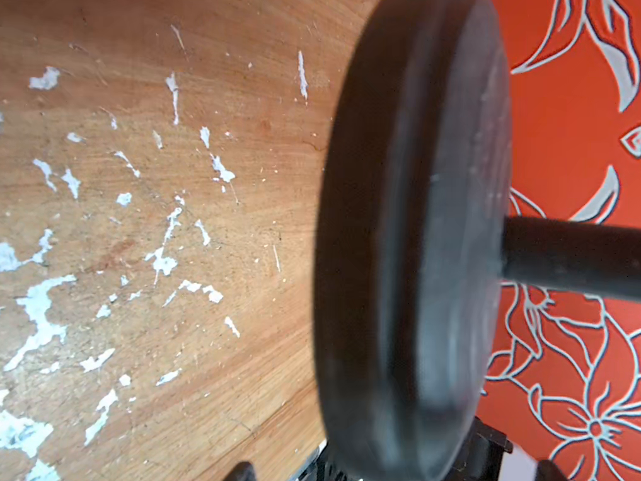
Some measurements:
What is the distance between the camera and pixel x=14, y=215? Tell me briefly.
Looks like 16.9 centimeters.

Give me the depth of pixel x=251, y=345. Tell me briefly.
About 29.0 centimeters from the camera.

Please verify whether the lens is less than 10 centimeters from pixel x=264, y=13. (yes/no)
No.

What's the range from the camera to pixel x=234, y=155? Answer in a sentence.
It's about 25.1 centimeters away.

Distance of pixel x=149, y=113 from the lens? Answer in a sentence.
That's 20.4 centimeters.

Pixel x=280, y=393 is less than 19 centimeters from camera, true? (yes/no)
No.

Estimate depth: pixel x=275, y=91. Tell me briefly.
Depth: 27.1 centimeters.

